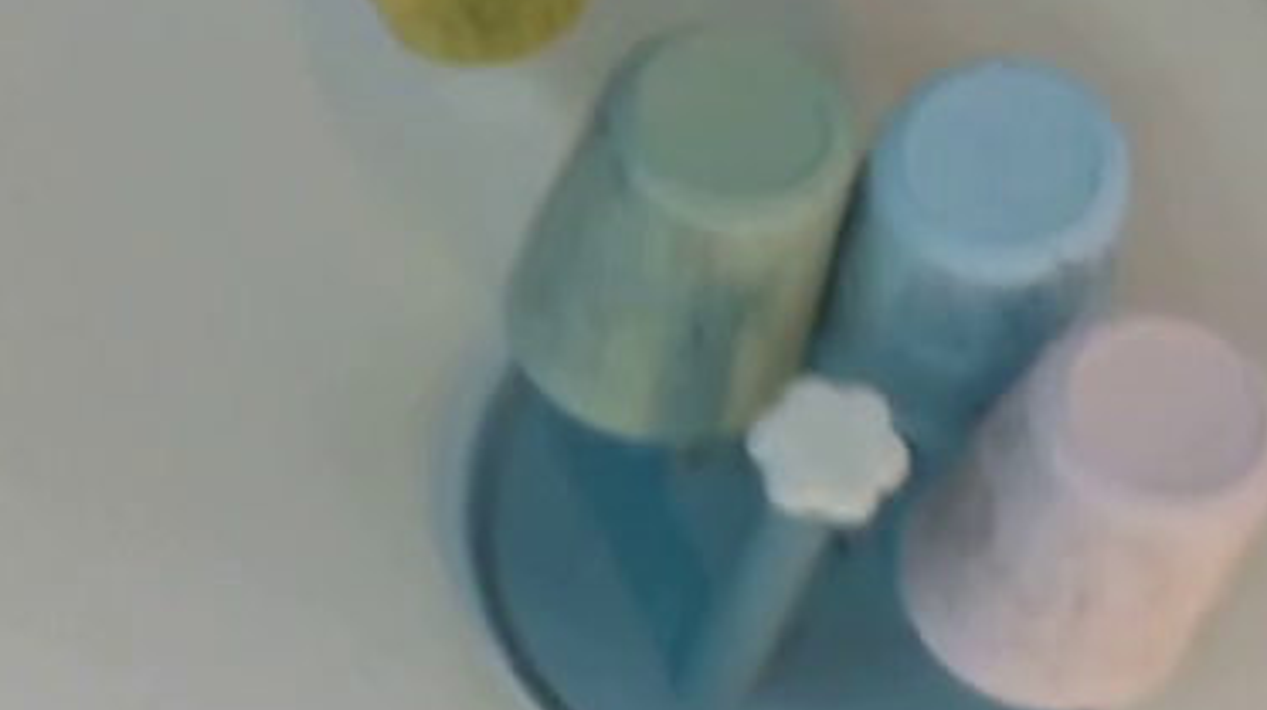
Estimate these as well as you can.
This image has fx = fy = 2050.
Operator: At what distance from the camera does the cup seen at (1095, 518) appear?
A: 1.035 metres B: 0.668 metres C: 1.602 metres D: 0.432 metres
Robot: D
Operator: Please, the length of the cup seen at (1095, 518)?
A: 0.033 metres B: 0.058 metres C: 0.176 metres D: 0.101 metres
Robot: D
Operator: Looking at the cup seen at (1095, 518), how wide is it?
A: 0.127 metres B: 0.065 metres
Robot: B
